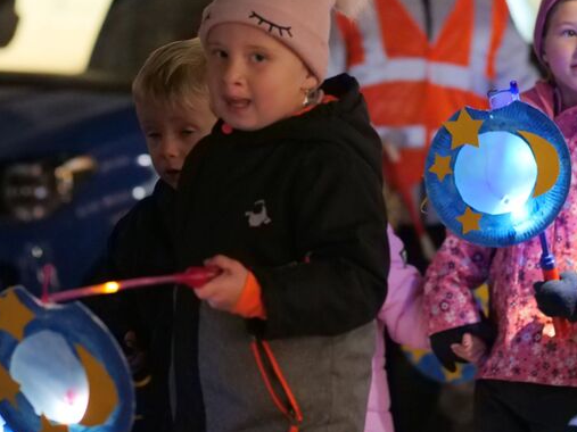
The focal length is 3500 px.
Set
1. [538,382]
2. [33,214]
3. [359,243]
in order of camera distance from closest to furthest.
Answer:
[359,243], [538,382], [33,214]

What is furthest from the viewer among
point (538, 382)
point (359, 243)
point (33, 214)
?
point (33, 214)

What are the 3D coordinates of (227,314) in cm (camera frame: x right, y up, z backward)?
(-11, -18, -653)

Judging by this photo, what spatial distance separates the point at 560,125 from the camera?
303 inches

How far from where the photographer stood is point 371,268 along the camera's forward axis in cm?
641

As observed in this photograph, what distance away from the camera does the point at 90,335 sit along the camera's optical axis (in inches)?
242

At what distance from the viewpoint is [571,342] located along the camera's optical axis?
24.7ft

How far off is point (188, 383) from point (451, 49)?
3.97 metres

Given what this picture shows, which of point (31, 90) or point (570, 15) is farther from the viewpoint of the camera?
point (31, 90)

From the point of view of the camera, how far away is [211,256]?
258 inches

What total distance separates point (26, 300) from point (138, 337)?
3.26 feet

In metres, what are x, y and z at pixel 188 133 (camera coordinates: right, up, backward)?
(-0.21, 0.17, -7.19)

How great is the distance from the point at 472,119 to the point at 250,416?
0.96 meters

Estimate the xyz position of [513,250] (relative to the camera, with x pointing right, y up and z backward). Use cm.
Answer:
(49, -8, -759)

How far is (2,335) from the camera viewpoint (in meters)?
6.43

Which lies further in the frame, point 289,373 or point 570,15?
point 570,15

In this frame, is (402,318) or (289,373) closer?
(289,373)

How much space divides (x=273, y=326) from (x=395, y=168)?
4.14 meters

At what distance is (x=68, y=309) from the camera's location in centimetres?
620

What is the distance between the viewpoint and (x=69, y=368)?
6252mm

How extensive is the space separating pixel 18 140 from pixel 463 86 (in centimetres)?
169

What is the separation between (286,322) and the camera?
6254 mm

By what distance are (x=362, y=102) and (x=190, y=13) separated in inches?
223
